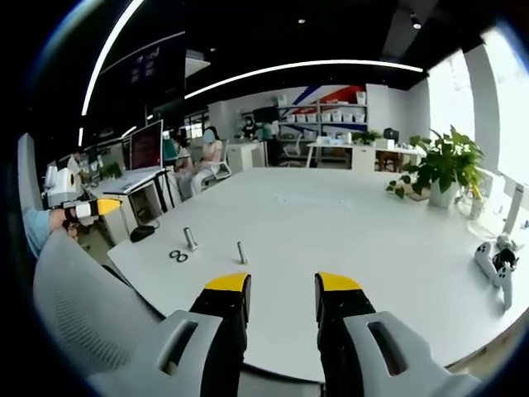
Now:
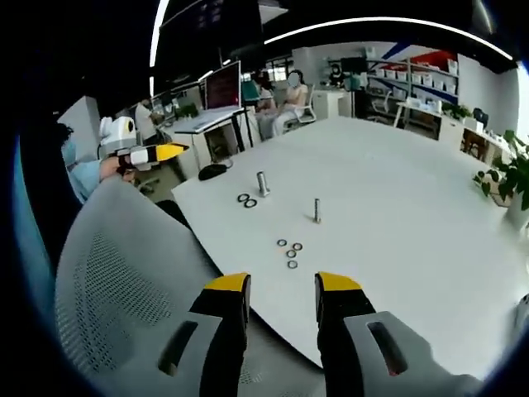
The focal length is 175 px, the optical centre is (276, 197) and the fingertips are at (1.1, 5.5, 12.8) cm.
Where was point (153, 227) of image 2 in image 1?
[102, 285]
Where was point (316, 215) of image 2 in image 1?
[242, 257]
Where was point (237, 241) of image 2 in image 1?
[177, 292]
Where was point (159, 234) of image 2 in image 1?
[109, 293]
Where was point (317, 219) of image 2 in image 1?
[244, 261]
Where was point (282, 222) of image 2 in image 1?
[212, 270]
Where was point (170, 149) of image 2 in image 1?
[109, 203]
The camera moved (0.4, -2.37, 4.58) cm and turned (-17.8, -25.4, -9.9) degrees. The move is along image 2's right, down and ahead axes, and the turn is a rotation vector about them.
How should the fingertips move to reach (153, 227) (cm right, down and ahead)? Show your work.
In image 1: (102, 285)
Lens distortion: too large to triangulate
Depth by eye ≈ 25.5 cm
Right of the camera ≈ -22.1 cm
Down from the camera ≈ 5.4 cm
From the fingertips = (right, down, depth) − fingertips = (-22.1, 5.4, 25.5) − (1.1, 5.5, 12.8) = (-23.2, -0.1, 12.7) cm
Between the fingers? no
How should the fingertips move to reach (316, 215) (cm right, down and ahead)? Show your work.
In image 1: (242, 257)
Lens distortion: too large to triangulate
Depth by eye ≈ 34.8 cm
Right of the camera ≈ 8.3 cm
Down from the camera ≈ 3.7 cm
From the fingertips = (right, down, depth) − fingertips = (8.3, 3.7, 34.8) − (1.1, 5.5, 12.8) = (7.2, -1.8, 22.0) cm
Between the fingers? no
